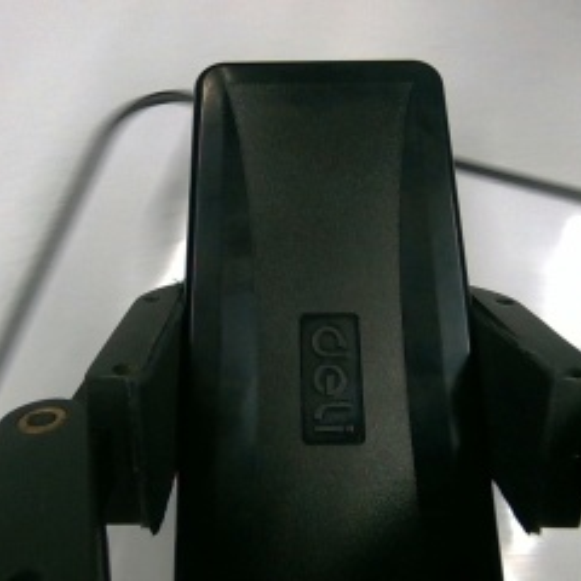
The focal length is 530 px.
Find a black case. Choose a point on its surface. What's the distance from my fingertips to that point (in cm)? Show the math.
Where the fingertips would meet: at (321, 325), depth ≈ 11.4 cm
Black case: at (335, 480), depth ≈ 7.6 cm
Ahead = object depth - fingertip depth = 7.6 - 11.4 = -3.8 cm
Right of the fingertips ≈ -0.1 cm
Down from the fingertips ≈ 2.0 cm
Straight-line distance = √(ahead² + right² + down²) = √((-3.8)² + (-0.1)² + 2.0²) = 4.3 cm
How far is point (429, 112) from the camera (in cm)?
9.1
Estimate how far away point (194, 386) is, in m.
0.08
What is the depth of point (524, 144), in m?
0.14
